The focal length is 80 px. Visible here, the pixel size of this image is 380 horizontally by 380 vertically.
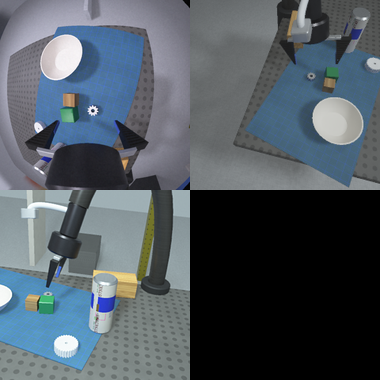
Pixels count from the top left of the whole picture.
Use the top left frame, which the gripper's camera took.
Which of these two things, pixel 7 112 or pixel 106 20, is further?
pixel 7 112

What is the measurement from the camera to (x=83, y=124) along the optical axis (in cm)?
21.5

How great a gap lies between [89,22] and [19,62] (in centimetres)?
107.1

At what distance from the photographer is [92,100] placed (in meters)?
0.206

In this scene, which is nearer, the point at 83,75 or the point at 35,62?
the point at 83,75

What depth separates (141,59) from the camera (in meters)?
0.179

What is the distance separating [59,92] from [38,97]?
3.60 inches

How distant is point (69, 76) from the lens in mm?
211

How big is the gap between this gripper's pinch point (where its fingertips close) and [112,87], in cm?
10.0

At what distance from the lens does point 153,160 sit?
2.755ft

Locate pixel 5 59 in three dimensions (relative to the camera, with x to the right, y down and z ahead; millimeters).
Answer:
(-2502, -1034, 1223)

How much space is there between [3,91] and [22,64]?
7.811ft

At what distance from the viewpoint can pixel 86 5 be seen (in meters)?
0.618

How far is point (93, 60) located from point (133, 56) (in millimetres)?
103

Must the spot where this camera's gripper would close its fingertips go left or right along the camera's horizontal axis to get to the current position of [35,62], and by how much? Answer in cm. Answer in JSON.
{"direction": "left", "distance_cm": 19.4}

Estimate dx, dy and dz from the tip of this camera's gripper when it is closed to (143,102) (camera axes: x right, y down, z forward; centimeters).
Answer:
(13.9, -3.5, 3.4)

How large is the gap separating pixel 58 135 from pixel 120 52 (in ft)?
0.998

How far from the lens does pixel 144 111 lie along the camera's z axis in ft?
0.624

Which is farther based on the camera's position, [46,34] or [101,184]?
[46,34]

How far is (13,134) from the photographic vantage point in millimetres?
1355

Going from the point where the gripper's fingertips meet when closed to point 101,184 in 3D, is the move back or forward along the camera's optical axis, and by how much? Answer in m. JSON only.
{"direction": "back", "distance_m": 0.124}

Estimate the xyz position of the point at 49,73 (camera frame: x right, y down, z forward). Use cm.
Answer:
(-11.9, -5.7, 19.3)

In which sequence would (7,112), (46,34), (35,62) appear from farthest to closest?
(7,112) > (46,34) > (35,62)

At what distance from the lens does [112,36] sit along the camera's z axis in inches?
7.27

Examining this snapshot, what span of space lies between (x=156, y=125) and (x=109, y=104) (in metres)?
1.030

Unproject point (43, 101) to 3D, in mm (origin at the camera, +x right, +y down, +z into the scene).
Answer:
(-164, 22, 232)

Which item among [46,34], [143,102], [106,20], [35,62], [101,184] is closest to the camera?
[101,184]
